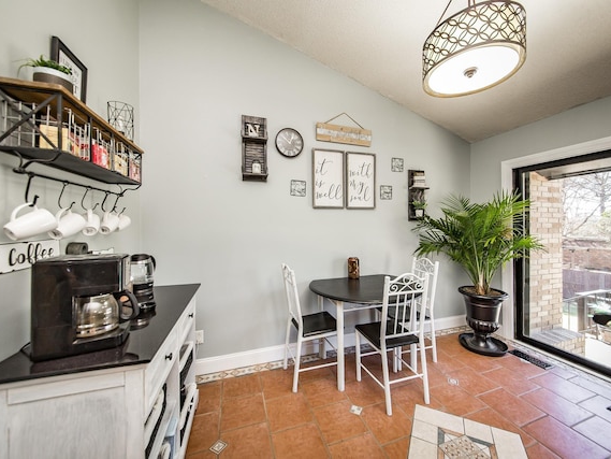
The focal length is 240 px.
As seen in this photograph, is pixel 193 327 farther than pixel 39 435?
Yes

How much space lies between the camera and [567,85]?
6.57 feet

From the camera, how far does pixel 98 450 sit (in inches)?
34.2

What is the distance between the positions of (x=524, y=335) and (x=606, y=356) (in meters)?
0.61

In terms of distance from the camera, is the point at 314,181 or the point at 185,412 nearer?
the point at 185,412

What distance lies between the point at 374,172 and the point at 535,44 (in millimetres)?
1505

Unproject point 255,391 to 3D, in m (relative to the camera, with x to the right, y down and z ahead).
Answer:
(-0.40, 1.30, 1.98)

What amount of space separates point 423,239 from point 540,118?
65.3 inches

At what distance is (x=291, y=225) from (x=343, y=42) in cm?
173

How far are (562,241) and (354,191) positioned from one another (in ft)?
7.26

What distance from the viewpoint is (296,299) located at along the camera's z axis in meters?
1.84

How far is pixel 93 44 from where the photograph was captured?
5.08 feet

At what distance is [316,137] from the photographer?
249 cm

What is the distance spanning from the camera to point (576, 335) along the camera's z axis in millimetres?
2369

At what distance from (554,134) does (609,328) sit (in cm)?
186

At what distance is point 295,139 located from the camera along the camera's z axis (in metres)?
2.40

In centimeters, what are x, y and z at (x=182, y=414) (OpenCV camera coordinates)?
(-73, 110, 148)

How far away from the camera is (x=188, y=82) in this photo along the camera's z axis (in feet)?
7.14

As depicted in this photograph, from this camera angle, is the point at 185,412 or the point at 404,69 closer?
the point at 185,412

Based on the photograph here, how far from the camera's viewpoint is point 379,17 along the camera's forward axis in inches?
74.7

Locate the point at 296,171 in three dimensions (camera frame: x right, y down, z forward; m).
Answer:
(-0.08, -0.58, 2.43)

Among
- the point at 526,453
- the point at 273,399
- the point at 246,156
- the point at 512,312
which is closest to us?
the point at 526,453

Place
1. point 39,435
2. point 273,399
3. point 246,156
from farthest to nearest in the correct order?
1. point 246,156
2. point 273,399
3. point 39,435
